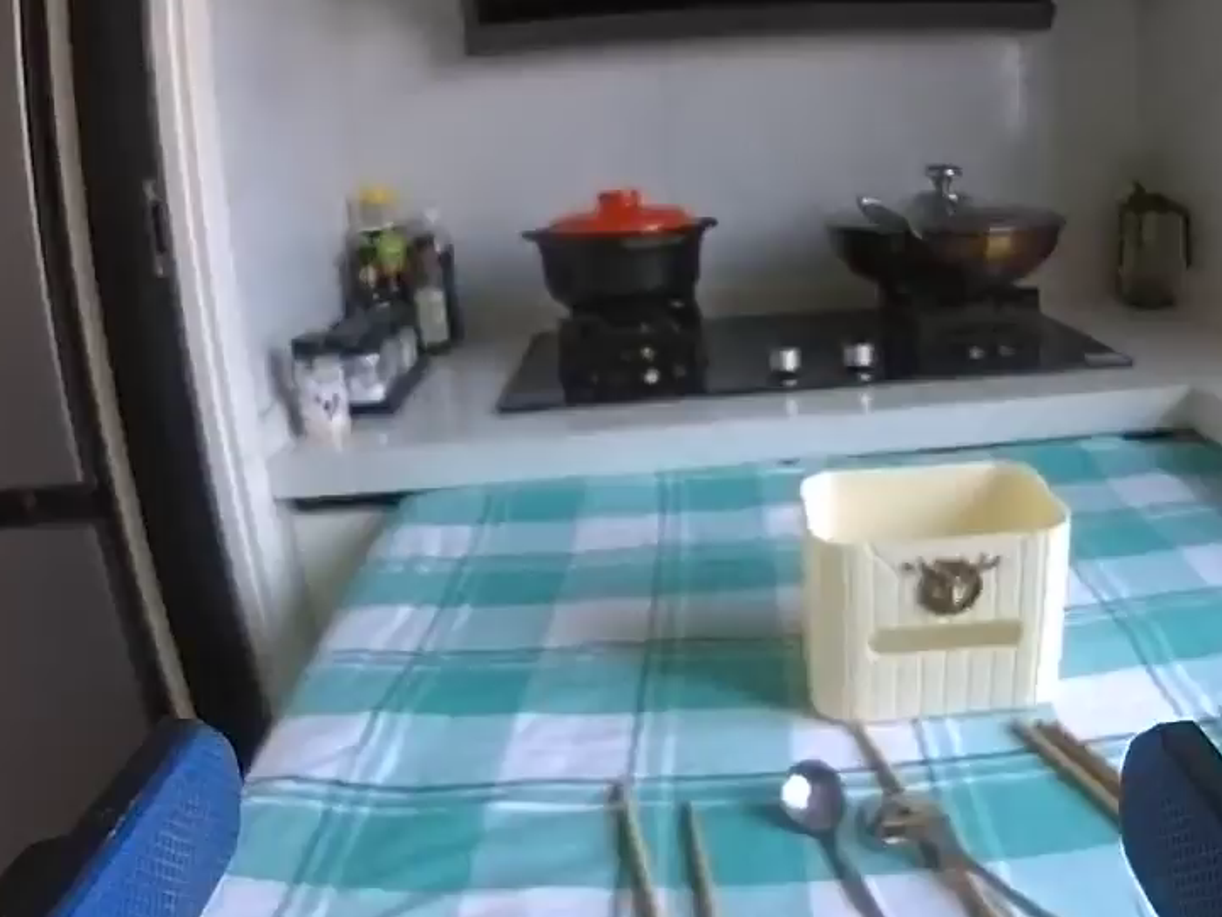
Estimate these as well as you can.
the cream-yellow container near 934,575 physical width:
162 mm
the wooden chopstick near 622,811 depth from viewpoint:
564 mm
